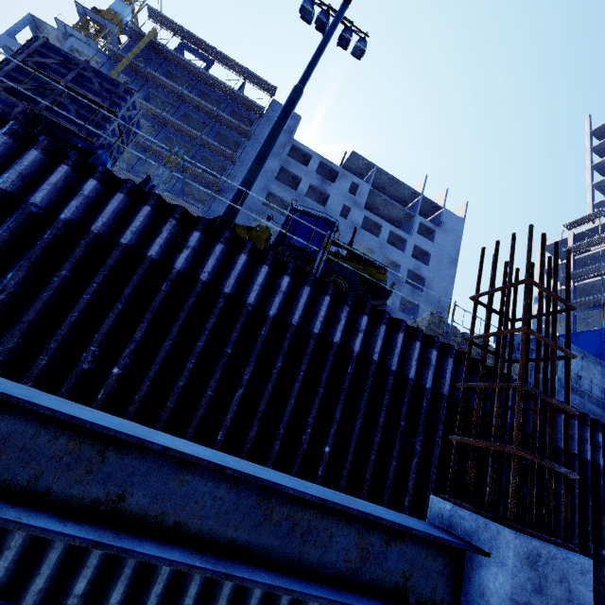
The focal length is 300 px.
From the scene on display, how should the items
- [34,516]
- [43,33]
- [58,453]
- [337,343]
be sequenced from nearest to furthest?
[34,516] < [58,453] < [337,343] < [43,33]

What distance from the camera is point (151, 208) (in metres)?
5.82

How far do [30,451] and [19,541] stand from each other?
4713 mm

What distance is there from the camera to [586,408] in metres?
9.62

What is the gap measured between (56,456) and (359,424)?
5.68 metres

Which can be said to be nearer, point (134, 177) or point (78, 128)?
point (78, 128)

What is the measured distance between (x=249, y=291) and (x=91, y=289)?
2.68 m

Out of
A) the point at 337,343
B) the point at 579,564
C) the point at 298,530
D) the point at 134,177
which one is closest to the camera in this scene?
the point at 298,530

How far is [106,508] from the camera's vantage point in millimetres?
1251

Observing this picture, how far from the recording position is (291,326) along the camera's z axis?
6.18 m

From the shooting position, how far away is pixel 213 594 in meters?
4.71

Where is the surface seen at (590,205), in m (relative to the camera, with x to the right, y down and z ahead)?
(41.90, -14.10, 44.03)

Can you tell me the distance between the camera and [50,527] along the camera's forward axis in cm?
109

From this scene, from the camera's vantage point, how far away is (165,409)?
5.04 metres

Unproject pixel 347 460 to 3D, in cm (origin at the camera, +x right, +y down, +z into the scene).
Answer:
(87, 308, 588)

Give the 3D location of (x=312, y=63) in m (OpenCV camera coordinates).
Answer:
(0.31, -7.43, 9.41)

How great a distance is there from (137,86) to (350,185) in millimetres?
26822

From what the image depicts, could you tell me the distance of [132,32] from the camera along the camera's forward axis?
32812 mm

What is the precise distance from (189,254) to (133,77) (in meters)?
38.8

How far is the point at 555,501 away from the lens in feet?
24.6

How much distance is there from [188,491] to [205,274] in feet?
16.0

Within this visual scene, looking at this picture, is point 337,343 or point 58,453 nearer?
point 58,453

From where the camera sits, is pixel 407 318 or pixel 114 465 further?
pixel 407 318
